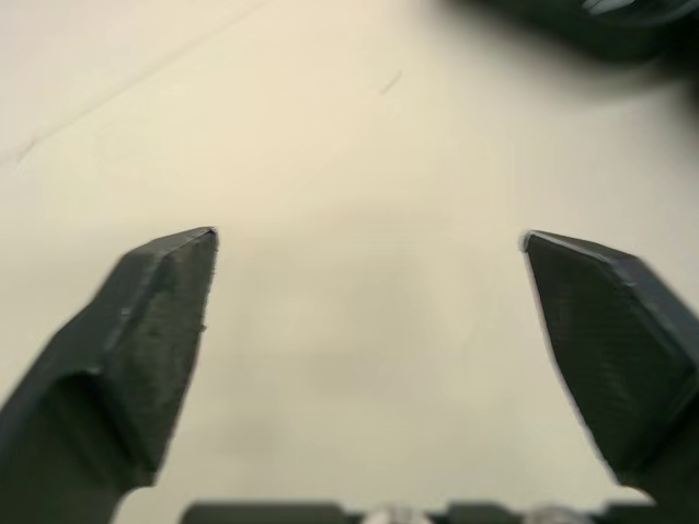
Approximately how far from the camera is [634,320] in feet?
0.21

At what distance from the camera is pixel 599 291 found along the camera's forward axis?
0.07 metres

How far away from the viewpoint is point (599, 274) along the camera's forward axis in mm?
71

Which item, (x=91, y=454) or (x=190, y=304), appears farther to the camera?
(x=190, y=304)

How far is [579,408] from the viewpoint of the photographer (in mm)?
78

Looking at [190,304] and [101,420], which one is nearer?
[101,420]

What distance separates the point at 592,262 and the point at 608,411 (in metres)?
0.03

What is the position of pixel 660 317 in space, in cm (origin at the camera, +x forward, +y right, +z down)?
(6.0, 4.4, 0.8)

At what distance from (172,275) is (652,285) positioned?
3.03 inches

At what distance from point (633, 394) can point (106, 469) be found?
78mm

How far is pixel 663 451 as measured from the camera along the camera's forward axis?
0.06 meters

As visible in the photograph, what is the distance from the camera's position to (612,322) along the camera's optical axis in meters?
0.07

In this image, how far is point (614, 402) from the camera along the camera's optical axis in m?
0.07

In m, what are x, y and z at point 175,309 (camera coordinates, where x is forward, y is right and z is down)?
(0.073, -0.030, 0.008)

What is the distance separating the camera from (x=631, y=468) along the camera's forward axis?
0.07m

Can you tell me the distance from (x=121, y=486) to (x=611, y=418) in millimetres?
77

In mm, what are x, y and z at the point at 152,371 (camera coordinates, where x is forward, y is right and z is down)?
(66, -30, 17)

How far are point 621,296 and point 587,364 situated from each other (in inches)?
0.60

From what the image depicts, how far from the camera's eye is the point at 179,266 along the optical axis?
0.07 metres
